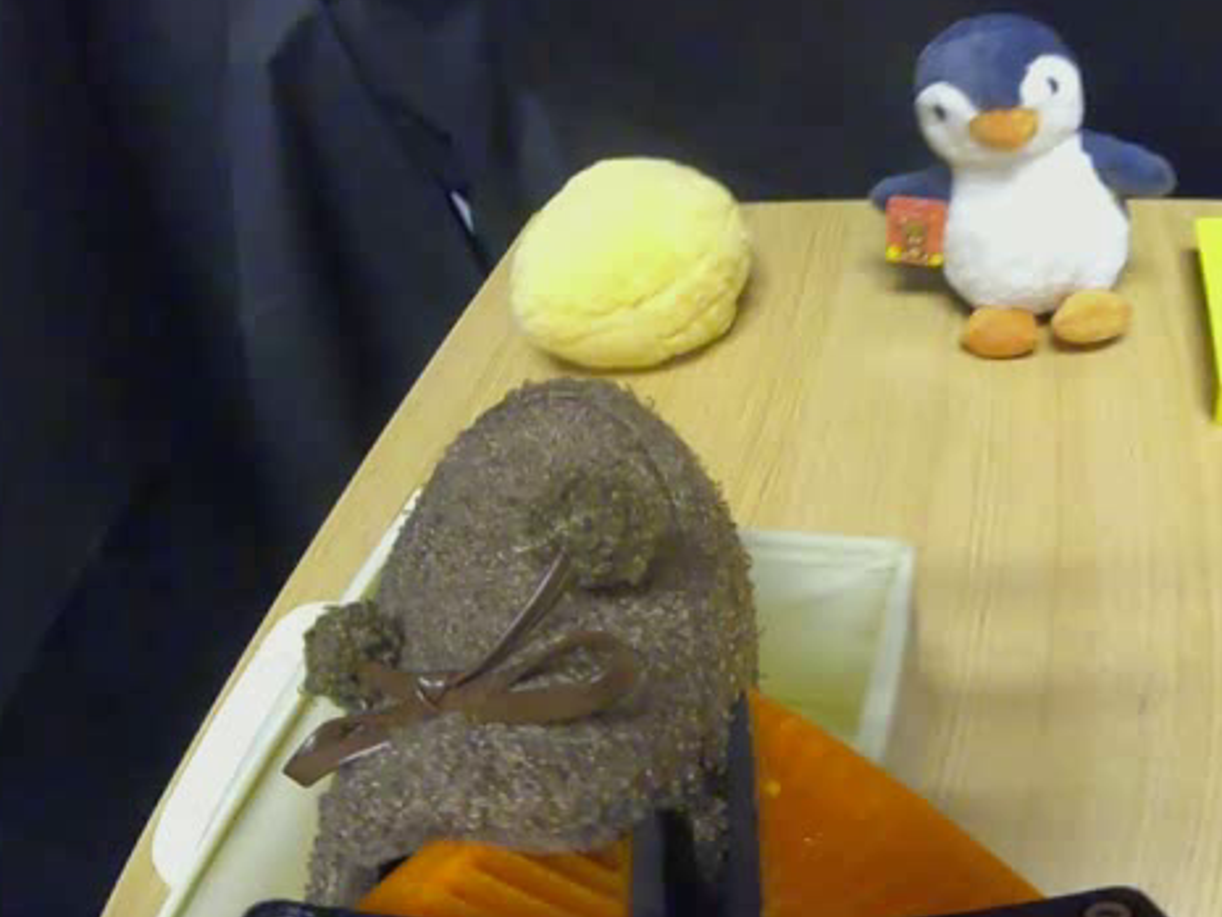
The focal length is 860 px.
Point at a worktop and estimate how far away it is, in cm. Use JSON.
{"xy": [1176, 631], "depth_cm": 35.5}
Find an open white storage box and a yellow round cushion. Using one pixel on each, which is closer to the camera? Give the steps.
Open white storage box: at (834, 618), depth ~ 24.6 cm
Yellow round cushion: at (629, 264), depth ~ 53.6 cm
Compare the depths: 24.6 < 53.6
Closer to the camera: open white storage box
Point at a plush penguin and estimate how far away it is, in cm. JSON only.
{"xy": [1018, 185], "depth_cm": 48.3}
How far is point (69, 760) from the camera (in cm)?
54.4
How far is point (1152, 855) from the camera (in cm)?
27.1
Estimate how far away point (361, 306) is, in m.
0.979
